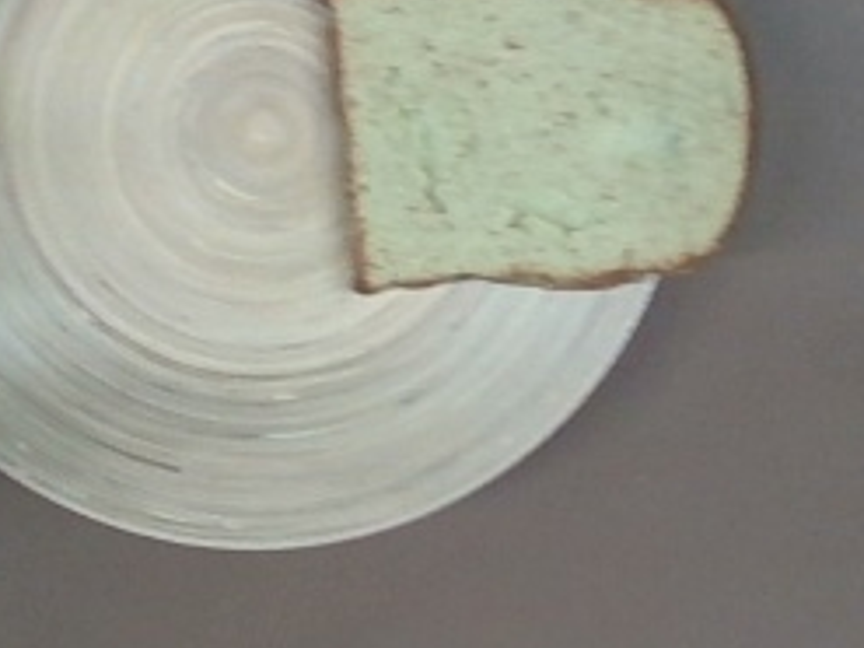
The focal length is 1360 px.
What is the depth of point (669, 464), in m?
0.550
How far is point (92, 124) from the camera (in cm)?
49.8
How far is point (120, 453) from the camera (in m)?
0.518
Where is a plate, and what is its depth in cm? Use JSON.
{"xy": [75, 152], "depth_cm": 50.0}
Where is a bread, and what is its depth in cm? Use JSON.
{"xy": [550, 117], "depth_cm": 46.3}
